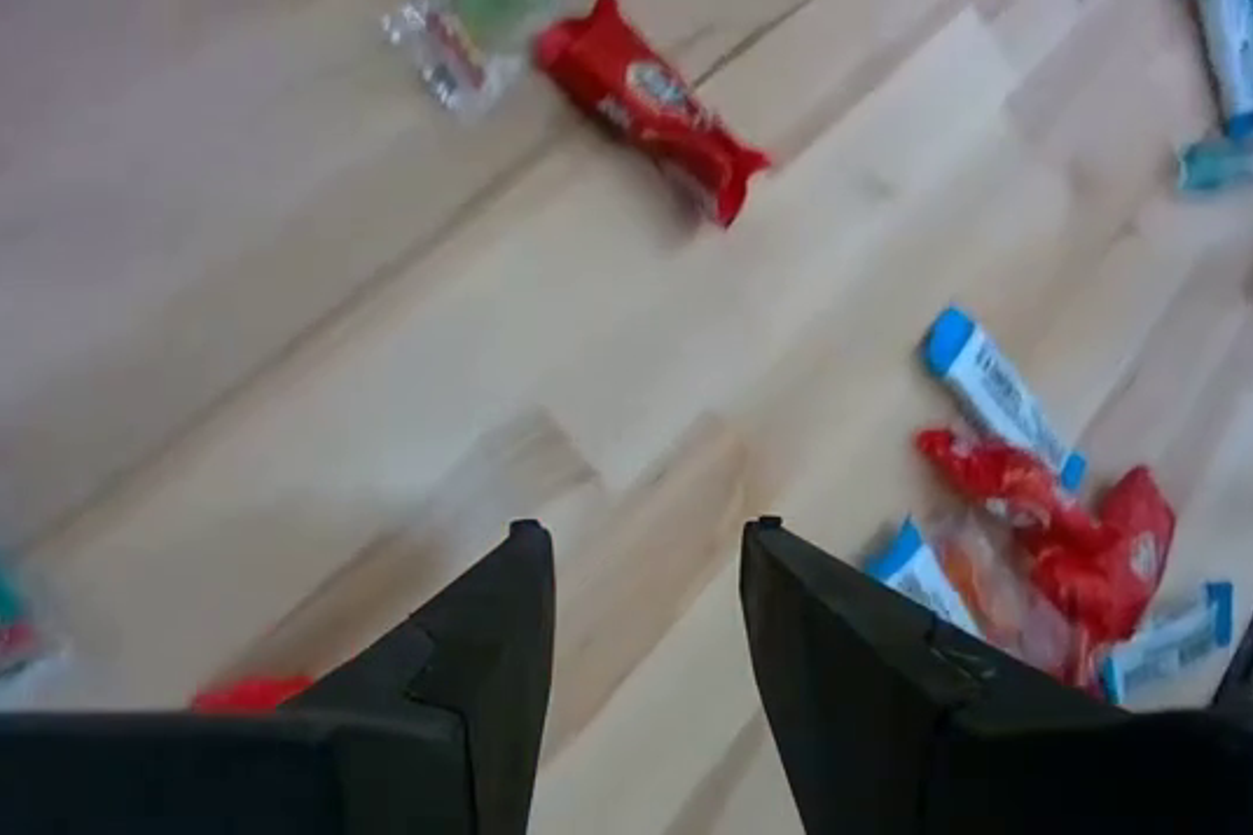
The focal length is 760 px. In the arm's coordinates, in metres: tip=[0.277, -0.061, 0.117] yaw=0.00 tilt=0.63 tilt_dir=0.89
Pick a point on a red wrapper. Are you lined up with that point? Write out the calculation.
Red wrapper: at (613, 76)
Going straight down, the gripper lands at: (440, 538)
Gap right in the picture ≈ 0.050 m
Gap up in the picture ≈ 0.149 m
Picture right, in the arm's axes = (cos(yaw), sin(yaw)) = (cos(0.00), sin(0.00)) = (1.000, 0.000)
Picture up, in the arm's axes = (-sin(yaw), cos(yaw)) = (0.000, 1.000)
Move = gap right * picture right + gap up * picture up = 0.050 * (1.000, 0.000) + 0.149 * (0.000, 1.000) = (0.050, 0.149) m
Goal = tip + move = (0.277, -0.061) + (0.050, 0.149) = (0.327, 0.088) m
Length of the move = sqrt(0.050^2 + 0.149^2) = 0.157 m
Lined up (within 0.02 m)? 0.157 >= 0.02, so no
